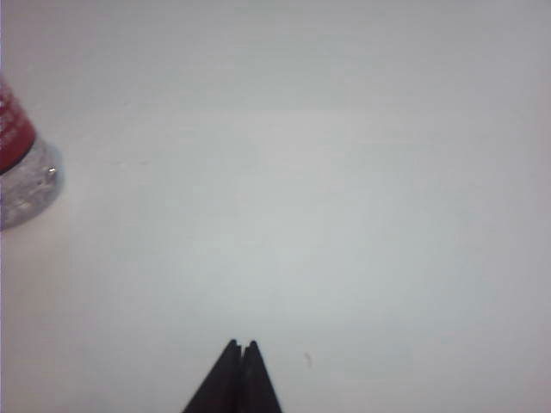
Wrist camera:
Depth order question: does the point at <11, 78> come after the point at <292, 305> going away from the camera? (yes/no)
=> Yes.
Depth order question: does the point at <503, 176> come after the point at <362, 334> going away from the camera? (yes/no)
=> Yes.
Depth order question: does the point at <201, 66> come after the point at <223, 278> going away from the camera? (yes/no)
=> Yes.
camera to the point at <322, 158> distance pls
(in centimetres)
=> 25.8 cm.
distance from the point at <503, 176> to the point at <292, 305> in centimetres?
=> 15.2 cm.
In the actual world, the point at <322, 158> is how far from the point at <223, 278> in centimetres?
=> 10.5 cm.
